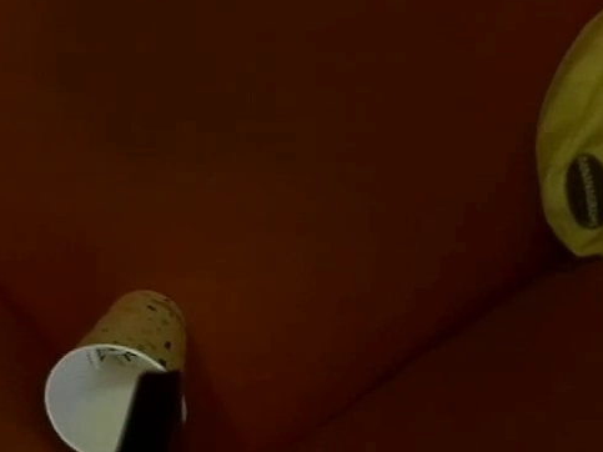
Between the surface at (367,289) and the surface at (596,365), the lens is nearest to the surface at (596,365).
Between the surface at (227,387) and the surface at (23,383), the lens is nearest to the surface at (23,383).
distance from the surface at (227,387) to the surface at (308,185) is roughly 168 millimeters
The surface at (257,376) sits 689 millimeters from the camera.
